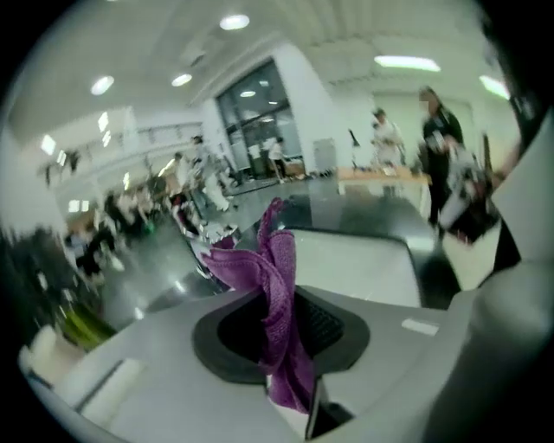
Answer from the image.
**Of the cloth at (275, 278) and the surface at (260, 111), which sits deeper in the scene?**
It would be the surface at (260, 111).

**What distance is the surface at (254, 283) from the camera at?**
Maybe 0.3 feet.

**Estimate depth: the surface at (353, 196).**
About 1.5 feet.

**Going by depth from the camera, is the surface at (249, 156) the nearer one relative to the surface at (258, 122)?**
Nope.

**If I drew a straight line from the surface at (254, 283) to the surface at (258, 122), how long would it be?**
approx 18.4 feet

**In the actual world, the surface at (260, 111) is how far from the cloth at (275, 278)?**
About 18.4 feet apart.

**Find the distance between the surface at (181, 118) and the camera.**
Looks like 12.7 feet.

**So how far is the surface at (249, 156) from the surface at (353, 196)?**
Just about 18.2 feet.

